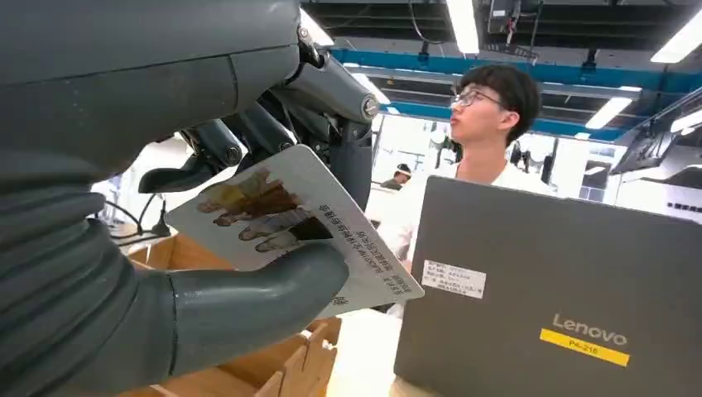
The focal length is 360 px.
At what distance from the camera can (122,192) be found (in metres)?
0.75
